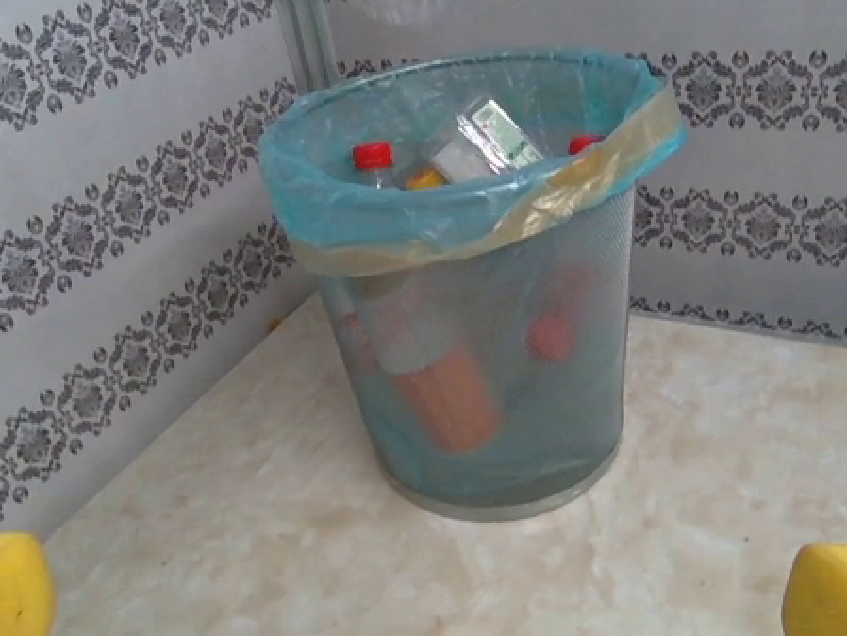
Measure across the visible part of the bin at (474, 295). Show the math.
True size ~ 36.0 cm
Edges: (445, 59), (578, 494)
Apparent size = sqrt((578 - 445)**2 + (494 - 59)**2) = 455 px
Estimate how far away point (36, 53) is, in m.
0.57
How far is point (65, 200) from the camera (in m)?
0.61
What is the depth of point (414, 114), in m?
0.61
